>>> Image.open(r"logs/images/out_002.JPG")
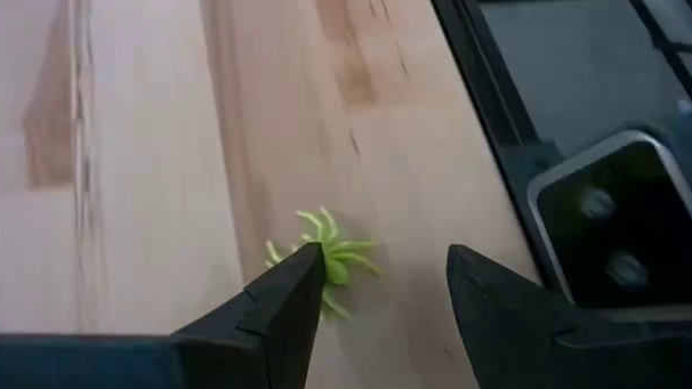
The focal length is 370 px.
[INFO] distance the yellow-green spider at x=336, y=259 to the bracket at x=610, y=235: 76 mm.
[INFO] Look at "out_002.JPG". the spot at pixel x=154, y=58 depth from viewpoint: 127 mm.
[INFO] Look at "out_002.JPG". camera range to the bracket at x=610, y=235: 97 mm.
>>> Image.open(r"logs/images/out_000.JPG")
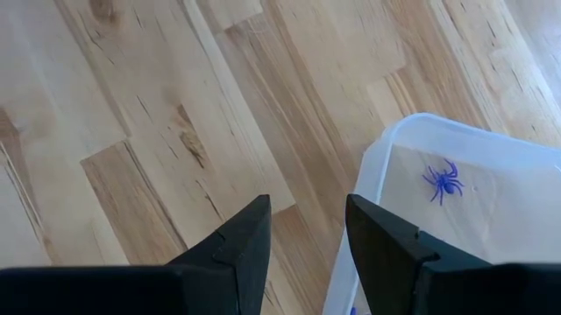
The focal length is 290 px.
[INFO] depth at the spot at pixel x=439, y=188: 220 mm.
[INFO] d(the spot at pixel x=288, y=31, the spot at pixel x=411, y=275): 204 mm.
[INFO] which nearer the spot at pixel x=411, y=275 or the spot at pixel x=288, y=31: The spot at pixel x=411, y=275.
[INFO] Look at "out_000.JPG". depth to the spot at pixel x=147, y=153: 214 mm.
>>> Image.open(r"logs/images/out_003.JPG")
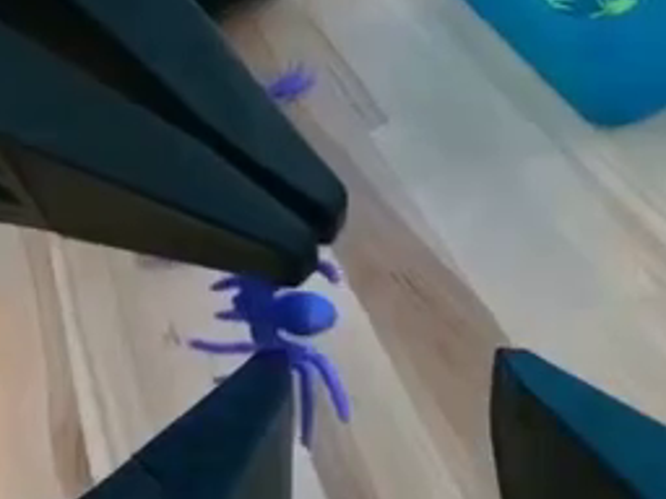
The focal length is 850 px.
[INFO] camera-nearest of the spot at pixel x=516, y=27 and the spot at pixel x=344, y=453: The spot at pixel x=344, y=453.
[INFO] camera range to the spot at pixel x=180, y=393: 362 mm.
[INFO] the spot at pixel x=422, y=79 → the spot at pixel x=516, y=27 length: 56 mm.
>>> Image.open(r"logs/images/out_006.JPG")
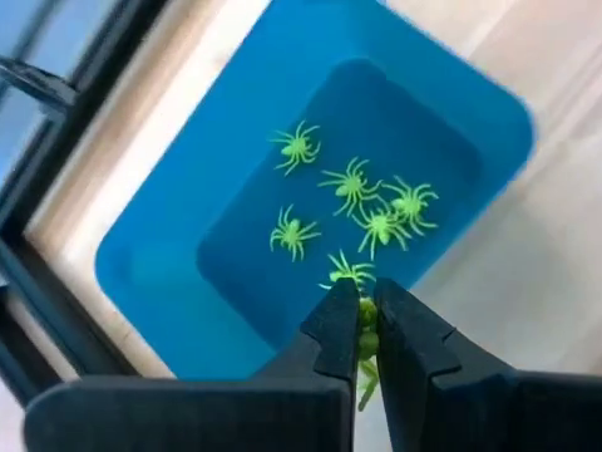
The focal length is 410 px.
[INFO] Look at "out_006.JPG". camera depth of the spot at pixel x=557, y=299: 194 mm.
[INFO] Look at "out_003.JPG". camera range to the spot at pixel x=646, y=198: 343 mm.
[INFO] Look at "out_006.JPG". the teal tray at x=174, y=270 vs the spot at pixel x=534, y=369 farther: The teal tray at x=174, y=270.
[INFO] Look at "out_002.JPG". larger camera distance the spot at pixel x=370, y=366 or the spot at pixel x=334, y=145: The spot at pixel x=334, y=145.
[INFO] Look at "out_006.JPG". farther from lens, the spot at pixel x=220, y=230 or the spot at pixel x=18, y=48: The spot at pixel x=18, y=48.
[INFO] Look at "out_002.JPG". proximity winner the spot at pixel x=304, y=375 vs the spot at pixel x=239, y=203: The spot at pixel x=304, y=375.
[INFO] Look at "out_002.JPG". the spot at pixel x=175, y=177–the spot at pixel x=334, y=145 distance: 51 mm.
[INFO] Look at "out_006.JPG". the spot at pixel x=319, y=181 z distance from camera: 238 mm.
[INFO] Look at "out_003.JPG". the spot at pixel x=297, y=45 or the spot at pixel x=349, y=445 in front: The spot at pixel x=349, y=445.
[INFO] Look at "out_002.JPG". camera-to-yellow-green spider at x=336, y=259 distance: 111 mm.
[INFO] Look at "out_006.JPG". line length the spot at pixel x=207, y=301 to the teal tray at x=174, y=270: 27 mm.
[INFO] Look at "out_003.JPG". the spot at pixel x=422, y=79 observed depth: 433 mm.
